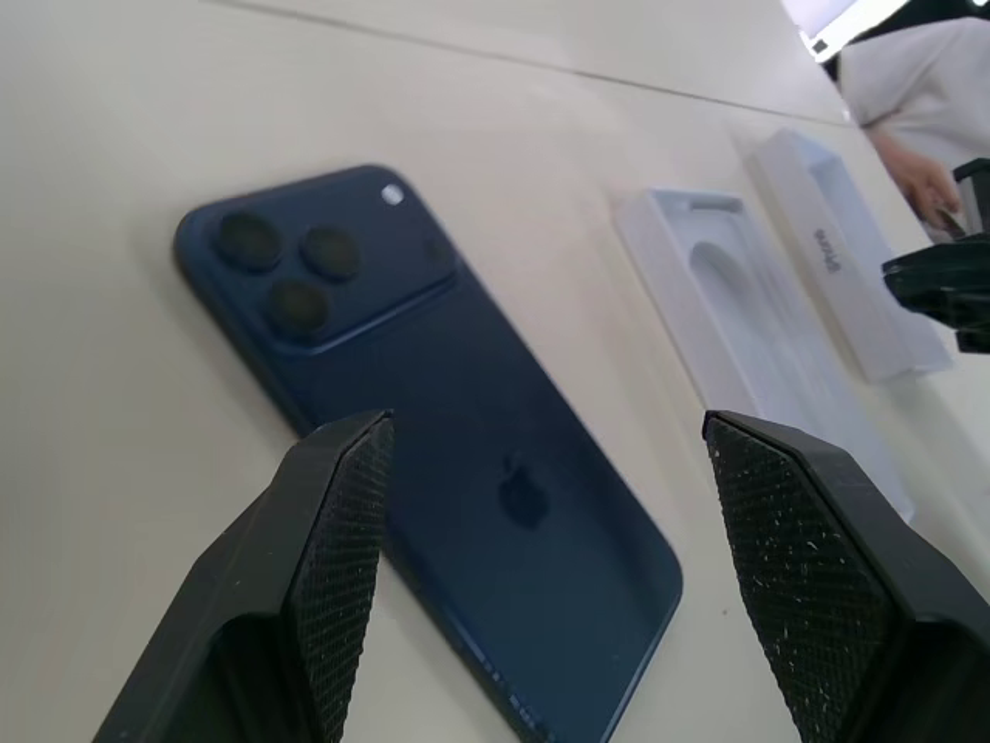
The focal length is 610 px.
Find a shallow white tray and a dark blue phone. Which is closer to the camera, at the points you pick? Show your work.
Shallow white tray: at (843, 248), depth ~ 38.7 cm
Dark blue phone: at (331, 277), depth ~ 16.0 cm
Depths: 16.0 < 38.7
Answer: dark blue phone
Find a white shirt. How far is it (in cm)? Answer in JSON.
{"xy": [919, 81], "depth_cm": 99.1}
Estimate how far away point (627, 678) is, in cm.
16.4
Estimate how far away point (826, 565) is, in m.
0.066
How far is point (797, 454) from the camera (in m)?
0.077
